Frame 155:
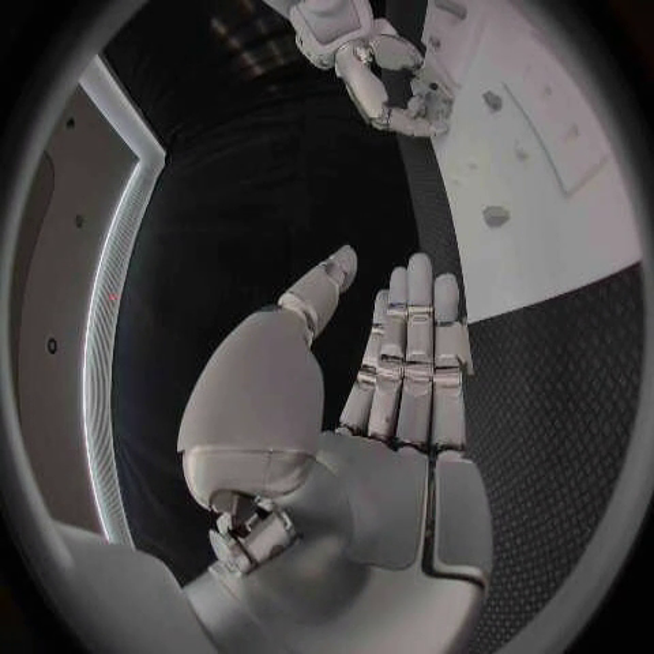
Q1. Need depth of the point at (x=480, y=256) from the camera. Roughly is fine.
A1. From where the picture was taken, the point at (x=480, y=256) is about 179 millimeters away.

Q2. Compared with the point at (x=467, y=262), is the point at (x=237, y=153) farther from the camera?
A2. yes

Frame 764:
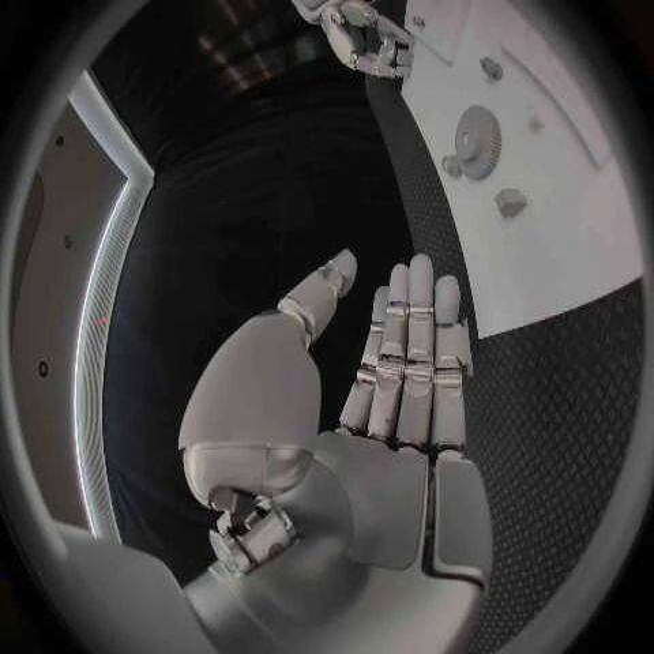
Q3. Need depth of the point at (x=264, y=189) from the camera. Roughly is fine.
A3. The z-distance from the camera to the point at (x=264, y=189) is 838 millimeters.

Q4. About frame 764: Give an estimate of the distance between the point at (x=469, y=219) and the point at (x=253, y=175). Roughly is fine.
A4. The direct distance between the point at (x=469, y=219) and the point at (x=253, y=175) works out to 1122 millimeters.

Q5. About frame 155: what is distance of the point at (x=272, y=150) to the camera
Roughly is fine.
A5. Looking through the camera, the point at (x=272, y=150) is about 897 millimeters away.

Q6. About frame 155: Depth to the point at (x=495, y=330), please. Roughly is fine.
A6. The point at (x=495, y=330) has a depth from the camera of 163 millimeters.

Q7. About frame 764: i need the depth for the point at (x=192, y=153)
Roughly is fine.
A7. Looking through the camera, the point at (x=192, y=153) is about 1007 millimeters away.

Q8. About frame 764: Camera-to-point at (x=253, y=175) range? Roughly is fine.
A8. The point at (x=253, y=175) lies at roughly 884 millimeters from the camera.

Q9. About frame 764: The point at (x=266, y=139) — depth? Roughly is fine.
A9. The distance between the lens and the point at (x=266, y=139) is 930 millimeters.

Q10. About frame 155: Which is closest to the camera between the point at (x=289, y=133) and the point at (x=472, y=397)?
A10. In the depth comparison of the point at (x=289, y=133) and the point at (x=472, y=397), the closer one is the point at (x=472, y=397).

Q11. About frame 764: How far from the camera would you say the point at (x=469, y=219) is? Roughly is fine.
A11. The point at (x=469, y=219) has a depth from the camera of 156 millimeters.

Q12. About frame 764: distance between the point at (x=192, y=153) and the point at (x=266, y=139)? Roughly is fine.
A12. In the real scene, the point at (x=192, y=153) and the point at (x=266, y=139) are separated by 739 millimeters, point to point.

